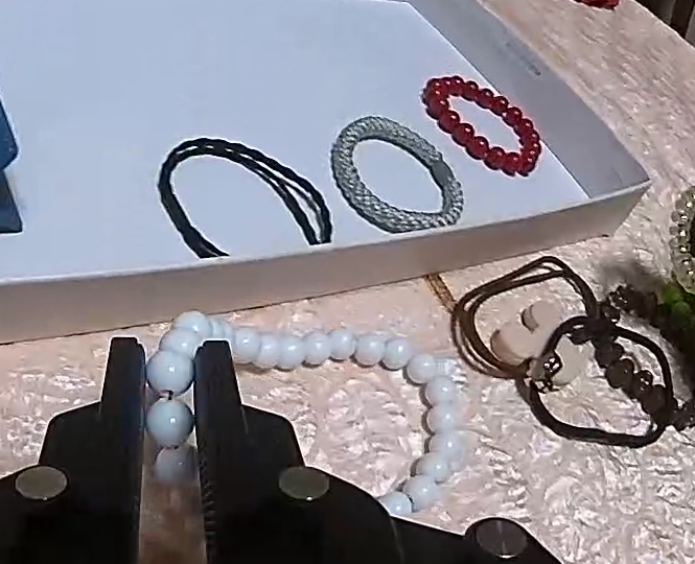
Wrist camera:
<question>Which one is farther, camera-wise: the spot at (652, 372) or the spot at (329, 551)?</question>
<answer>spot at (652, 372)</answer>
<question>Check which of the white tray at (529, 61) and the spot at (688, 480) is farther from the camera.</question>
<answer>white tray at (529, 61)</answer>
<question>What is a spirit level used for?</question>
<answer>It is used to check whether a surface is perfectly horizontal or vertical.</answer>
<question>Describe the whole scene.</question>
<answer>A black two-jawed gripper is holding a string of pale blue beads over a surface with a textured, cream-pink covering. Behind it is a shallow white box holding a black cord band, a grey braided loop and a red beaded bracelet. More dark cord and beaded pieces lie in a pile on the right.</answer>
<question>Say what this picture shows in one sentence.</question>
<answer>A black gripper holds a pale blue beaded bracelet in front of a shallow white box with three more bracelets or bands in it.</answer>
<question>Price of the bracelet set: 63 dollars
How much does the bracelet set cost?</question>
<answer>63 dollars</answer>
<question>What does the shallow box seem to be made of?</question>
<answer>It seems to be made of white cardboard.</answer>
